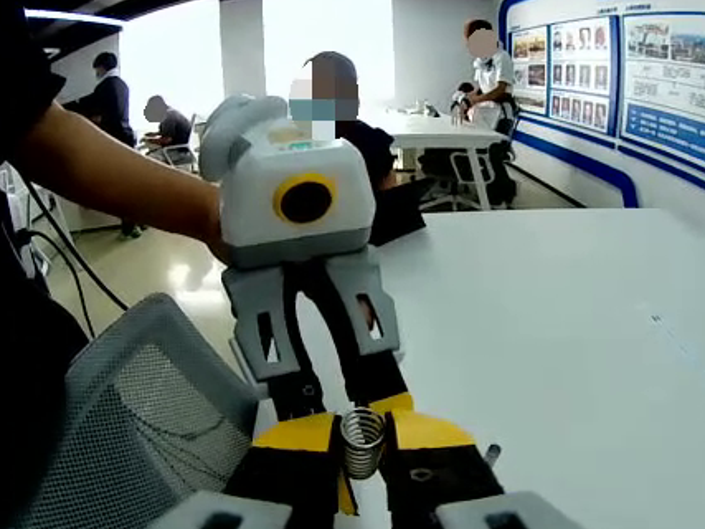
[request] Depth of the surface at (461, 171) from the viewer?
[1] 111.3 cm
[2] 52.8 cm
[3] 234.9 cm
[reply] [3] 234.9 cm
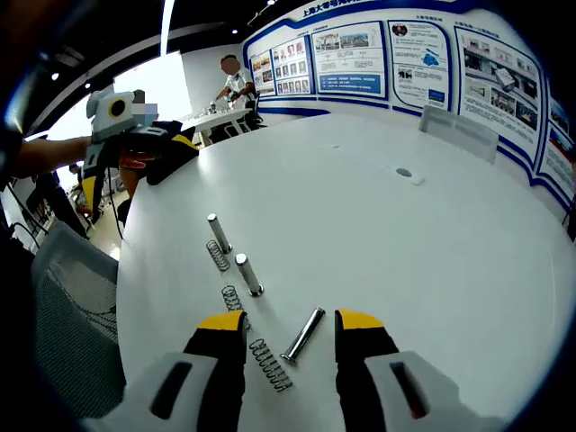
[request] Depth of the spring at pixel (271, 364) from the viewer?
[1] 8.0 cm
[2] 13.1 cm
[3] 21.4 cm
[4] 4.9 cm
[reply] [2] 13.1 cm
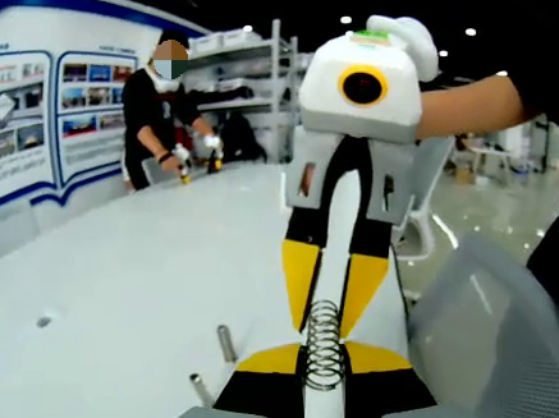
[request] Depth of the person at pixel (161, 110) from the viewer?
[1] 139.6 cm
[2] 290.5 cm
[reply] [1] 139.6 cm
